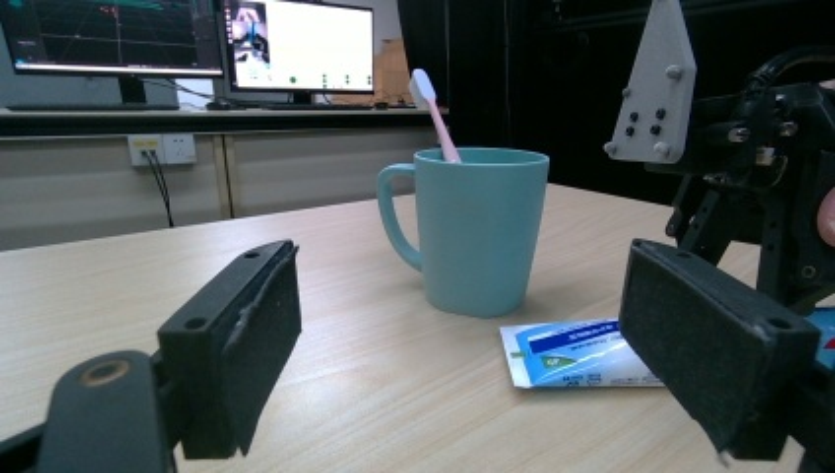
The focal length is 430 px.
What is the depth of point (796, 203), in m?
0.18
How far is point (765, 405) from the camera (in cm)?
6.3
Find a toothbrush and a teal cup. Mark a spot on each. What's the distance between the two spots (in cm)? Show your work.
Toothbrush: at (422, 89), depth ≈ 32.1 cm
Teal cup: at (479, 194), depth ≈ 24.6 cm
Offset across the image ≈ 9.2 cm
Depth offset = 32.1 - 24.6 = 7.5 cm
Distance = sqrt(offset across the image^2 + depth offset^2) = sqrt(9.2^2 + 7.5^2) = 11.9 cm
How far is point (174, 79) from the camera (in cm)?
158.2
